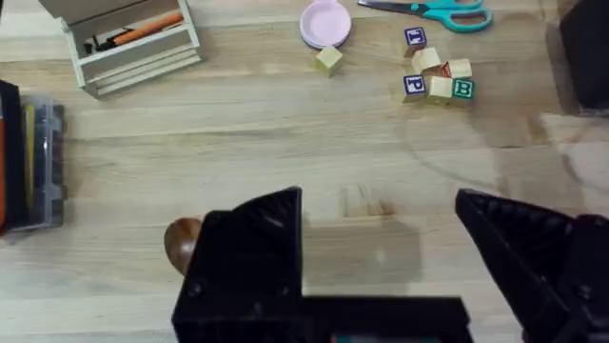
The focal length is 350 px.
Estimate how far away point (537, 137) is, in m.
0.507
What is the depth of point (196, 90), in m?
0.547
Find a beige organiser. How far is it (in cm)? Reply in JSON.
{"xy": [110, 70], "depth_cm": 54.9}
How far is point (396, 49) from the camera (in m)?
0.549
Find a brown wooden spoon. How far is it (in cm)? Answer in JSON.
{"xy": [183, 232], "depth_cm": 47.2}
